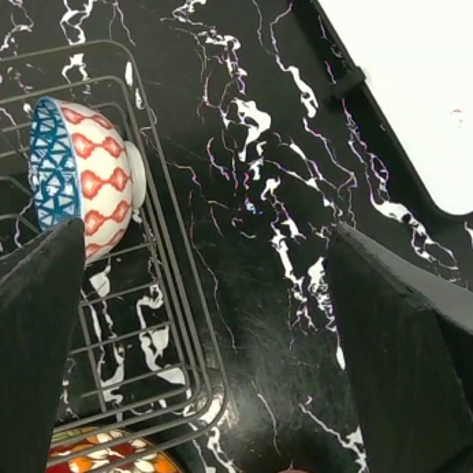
Would the part of the round red floral plate @ (153, 469) be in the half of this photo touching the neighbouring image if the neighbour went on the right?
(a) yes (b) no
(b)
Is the strip of image to the left of the blue patterned bowl @ (86, 174) narrower than the strip to its right?
(a) yes (b) no
(a)
The round red floral plate @ (153, 469) would fall on which page of a book spread, right or left, if the image is printed mirrored?
(a) left (b) right
(b)
